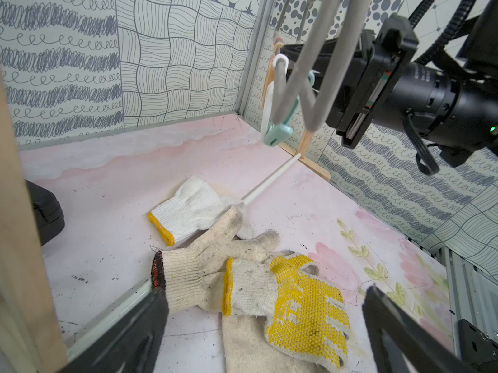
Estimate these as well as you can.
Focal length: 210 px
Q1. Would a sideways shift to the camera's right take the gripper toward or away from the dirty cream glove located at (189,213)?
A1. Away from

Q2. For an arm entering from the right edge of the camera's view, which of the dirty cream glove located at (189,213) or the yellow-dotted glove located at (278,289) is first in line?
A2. The yellow-dotted glove

